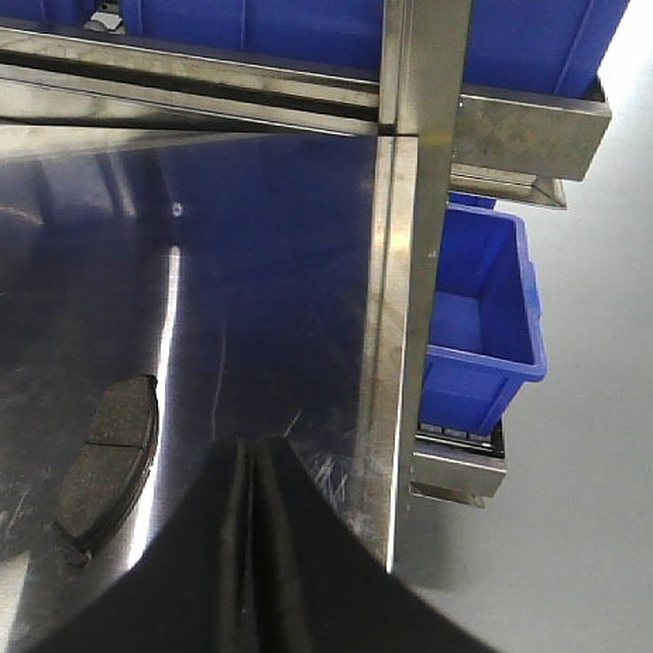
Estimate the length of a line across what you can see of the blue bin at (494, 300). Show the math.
Actual size ≈ 36.8 cm
Edges: (477, 433), (505, 215)
Size in pixels = sqrt((505 - 477)^2 + (433 - 215)^2) = 220 px
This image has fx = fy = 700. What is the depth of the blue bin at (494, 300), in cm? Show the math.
Distance from the camera = focal length * actual size / size in pixels = 700 * 36.8 / 220 = 117.1 cm
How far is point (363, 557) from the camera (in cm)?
8.0
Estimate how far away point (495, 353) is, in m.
1.103
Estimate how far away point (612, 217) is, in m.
1.688
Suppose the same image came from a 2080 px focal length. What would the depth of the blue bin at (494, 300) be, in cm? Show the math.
Distance from the camera = focal length * actual size / size in pixels = 2080 * 36.8 / 220 = 347.9 cm
